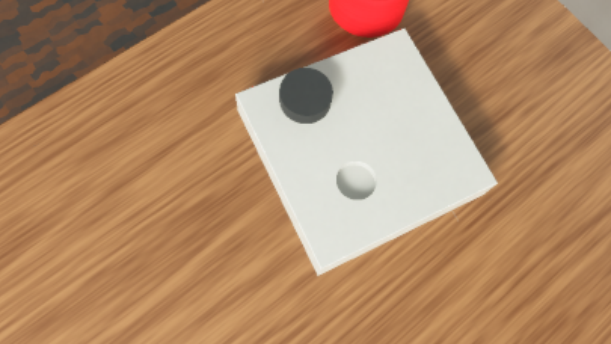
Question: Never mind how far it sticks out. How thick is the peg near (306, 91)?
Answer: roughly 3.3 cm

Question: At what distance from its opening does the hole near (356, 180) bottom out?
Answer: roughly 0.7 cm

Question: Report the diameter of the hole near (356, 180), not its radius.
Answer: roughly 2.5 cm

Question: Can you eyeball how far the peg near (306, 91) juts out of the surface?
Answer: roughly 1.2 cm

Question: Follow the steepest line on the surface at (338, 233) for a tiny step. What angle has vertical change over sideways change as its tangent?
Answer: roughly 0 degrees

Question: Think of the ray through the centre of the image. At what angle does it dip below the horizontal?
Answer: roughly 71 degrees

